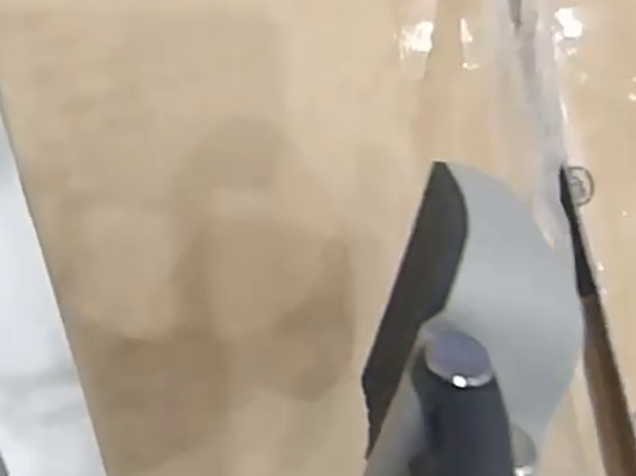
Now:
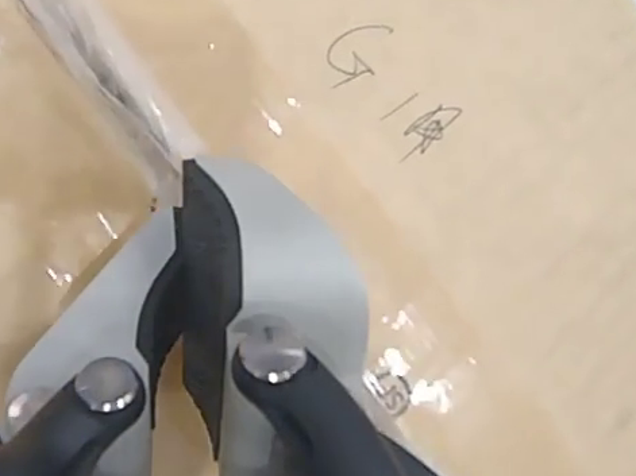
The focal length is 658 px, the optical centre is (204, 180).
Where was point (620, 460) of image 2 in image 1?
out of view
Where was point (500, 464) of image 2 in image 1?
out of view
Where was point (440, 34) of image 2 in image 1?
out of view
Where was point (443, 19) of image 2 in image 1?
out of view
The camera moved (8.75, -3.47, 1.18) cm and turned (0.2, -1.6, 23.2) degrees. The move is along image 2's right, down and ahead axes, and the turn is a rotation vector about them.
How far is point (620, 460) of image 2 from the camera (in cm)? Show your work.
In image 1: out of view, so can't triangulate
Depth ≈ 14.8 cm
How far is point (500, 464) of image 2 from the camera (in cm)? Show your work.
In image 1: out of view, so can't triangulate
Depth ≈ 14.7 cm
